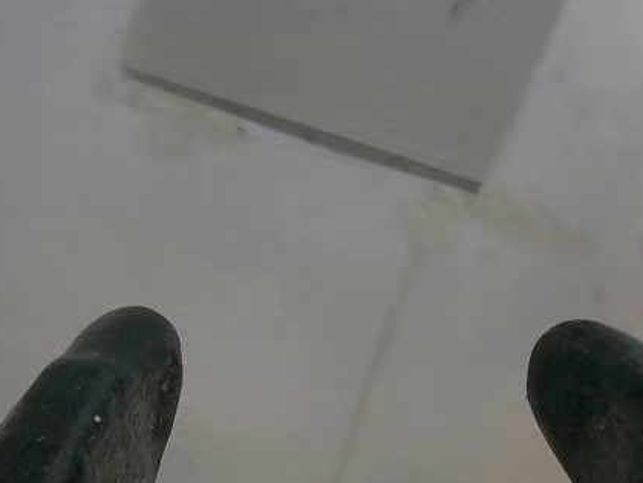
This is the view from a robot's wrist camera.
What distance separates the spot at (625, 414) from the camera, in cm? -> 7.6
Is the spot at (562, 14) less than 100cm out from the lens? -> yes
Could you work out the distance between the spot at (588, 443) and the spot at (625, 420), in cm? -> 1.1
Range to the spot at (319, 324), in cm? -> 55.1
